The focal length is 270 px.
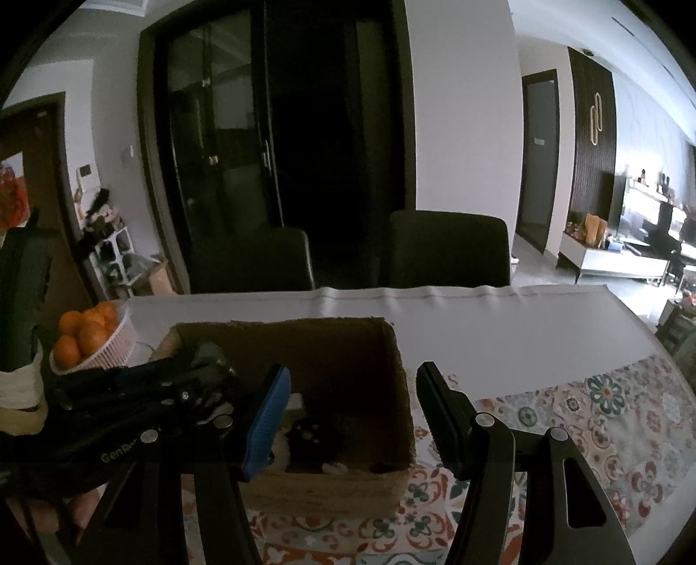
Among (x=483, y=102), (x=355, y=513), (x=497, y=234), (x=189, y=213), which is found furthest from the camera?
(x=189, y=213)

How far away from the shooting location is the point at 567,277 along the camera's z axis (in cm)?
194.1

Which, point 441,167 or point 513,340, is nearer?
point 513,340

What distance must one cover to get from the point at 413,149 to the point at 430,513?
50.84 inches

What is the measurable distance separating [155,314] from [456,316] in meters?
0.687

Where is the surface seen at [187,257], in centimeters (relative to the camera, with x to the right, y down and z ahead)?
(-111.1, -28.0, 155.5)

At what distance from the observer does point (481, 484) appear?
0.165 ft

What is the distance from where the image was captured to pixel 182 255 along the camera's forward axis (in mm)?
1538

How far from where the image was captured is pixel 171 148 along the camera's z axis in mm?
1156

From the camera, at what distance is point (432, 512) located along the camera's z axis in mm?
201

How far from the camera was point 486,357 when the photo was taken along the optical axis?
1.240 ft

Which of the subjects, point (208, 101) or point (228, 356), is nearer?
point (228, 356)

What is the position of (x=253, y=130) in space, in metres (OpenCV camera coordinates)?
(-0.522, -0.895, 1.150)

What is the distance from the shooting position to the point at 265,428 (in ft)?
0.269

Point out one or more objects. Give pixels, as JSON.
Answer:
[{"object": "box", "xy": [392, 391]}]

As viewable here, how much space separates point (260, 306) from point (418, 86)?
116.8 cm

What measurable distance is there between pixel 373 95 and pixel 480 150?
63.1 cm

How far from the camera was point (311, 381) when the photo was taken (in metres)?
0.285
